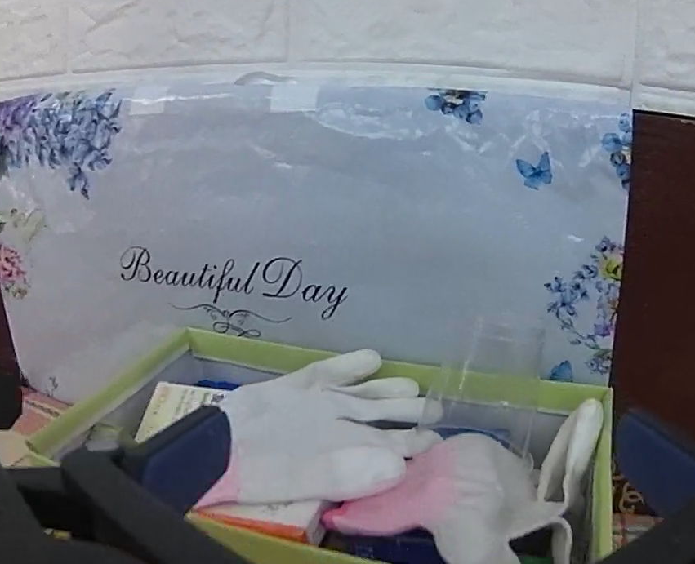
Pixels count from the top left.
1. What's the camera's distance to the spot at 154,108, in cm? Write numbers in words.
thirty-seven centimetres
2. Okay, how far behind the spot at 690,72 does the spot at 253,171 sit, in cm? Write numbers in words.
eight centimetres
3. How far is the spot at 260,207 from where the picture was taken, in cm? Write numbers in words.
thirty-seven centimetres
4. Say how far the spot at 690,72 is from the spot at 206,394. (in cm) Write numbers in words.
thirty-three centimetres
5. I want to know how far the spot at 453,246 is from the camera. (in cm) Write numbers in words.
thirty-three centimetres
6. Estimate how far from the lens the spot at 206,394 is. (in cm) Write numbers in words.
thirty-four centimetres
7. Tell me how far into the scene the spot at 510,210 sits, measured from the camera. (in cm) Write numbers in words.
thirty-one centimetres
